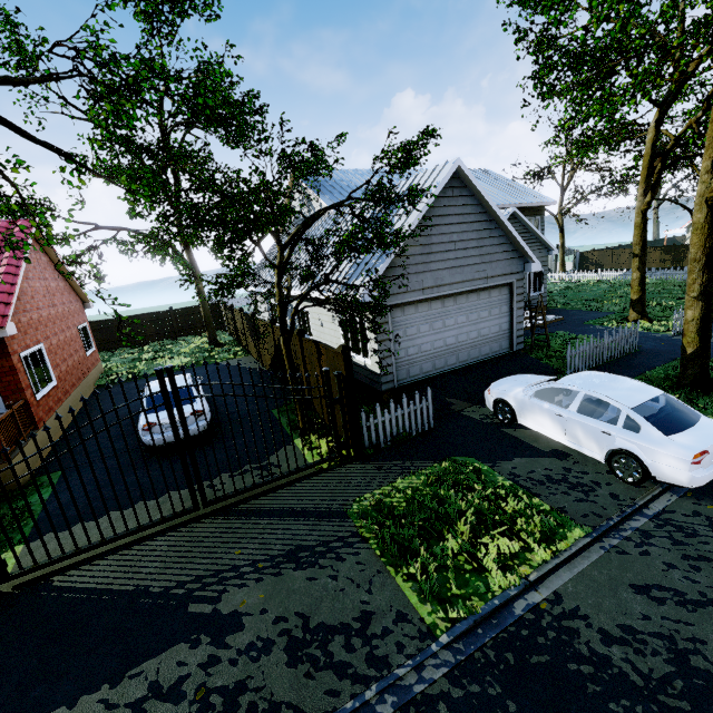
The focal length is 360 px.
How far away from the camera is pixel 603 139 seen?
55.6ft

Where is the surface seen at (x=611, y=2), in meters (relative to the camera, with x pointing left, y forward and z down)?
(-5.17, 7.24, -7.18)

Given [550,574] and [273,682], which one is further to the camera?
[550,574]

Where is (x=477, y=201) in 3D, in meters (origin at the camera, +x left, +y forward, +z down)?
(-3.67, 10.82, -4.72)

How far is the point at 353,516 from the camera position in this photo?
6.40m

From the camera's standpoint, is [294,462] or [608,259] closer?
[294,462]

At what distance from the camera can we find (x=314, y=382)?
10008mm

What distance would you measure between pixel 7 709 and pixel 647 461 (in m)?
9.43

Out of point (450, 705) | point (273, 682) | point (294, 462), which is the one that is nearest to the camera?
point (450, 705)

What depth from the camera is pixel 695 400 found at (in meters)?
8.88

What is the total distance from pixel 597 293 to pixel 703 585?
24348 millimetres

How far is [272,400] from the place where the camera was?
39.7ft

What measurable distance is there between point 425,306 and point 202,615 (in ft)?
29.0

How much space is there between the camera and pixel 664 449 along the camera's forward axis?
5.89m

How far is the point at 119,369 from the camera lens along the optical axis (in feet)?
61.2

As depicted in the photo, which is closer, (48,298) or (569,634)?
(569,634)

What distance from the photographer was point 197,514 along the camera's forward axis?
693cm

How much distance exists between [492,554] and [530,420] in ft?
12.3

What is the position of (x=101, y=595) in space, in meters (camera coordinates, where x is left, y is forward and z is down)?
(3.83, 5.36, 3.59)

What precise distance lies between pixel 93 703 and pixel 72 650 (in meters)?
0.93

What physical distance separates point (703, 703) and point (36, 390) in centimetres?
1470

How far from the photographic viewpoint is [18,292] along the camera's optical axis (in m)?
10.8

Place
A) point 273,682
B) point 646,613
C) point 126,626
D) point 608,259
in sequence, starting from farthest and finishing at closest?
point 608,259, point 126,626, point 646,613, point 273,682
